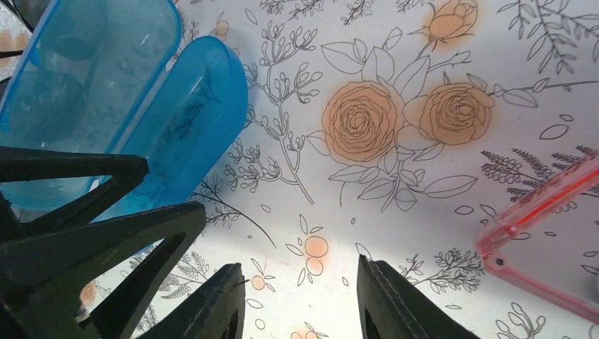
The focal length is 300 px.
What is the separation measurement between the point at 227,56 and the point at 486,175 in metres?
0.143

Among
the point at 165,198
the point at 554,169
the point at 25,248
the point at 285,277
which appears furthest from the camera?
the point at 165,198

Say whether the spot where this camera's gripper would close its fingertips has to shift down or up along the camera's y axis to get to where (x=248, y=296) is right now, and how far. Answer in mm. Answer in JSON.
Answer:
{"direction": "down", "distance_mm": 37}

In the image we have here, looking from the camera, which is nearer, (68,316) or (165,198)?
(68,316)

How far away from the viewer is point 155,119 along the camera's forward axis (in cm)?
20.8

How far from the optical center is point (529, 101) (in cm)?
11.5

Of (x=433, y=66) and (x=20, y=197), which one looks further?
(x=20, y=197)

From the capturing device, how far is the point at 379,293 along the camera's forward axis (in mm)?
78

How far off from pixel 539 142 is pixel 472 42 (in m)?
0.047

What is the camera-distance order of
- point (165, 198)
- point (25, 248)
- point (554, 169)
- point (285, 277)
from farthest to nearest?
point (165, 198)
point (285, 277)
point (554, 169)
point (25, 248)

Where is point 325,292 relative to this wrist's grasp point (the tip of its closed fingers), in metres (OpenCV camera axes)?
(0.011, 0.026, 0.055)

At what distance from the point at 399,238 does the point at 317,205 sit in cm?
4.2

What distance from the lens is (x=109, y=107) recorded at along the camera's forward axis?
235 millimetres

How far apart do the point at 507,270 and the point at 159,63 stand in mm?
231

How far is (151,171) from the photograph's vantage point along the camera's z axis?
0.690ft

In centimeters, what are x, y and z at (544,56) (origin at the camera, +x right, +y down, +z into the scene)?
(9.2, -4.4, 11.3)

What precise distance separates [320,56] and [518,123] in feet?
0.305

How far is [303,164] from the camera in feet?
0.518

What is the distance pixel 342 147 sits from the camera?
0.487ft

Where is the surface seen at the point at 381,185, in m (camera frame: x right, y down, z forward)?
(0.037, 0.006, 0.139)

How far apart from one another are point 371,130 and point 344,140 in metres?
0.014

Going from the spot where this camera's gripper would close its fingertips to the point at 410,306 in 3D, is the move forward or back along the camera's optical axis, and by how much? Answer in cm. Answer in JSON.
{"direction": "back", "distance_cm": 3.2}

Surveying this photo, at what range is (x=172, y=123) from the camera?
0.203 metres

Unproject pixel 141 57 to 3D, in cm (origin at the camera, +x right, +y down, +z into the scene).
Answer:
(-11.6, -8.3, 21.9)

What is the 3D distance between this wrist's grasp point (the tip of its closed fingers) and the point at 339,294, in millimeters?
60

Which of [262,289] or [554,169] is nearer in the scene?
[554,169]

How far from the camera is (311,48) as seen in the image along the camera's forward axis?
157mm
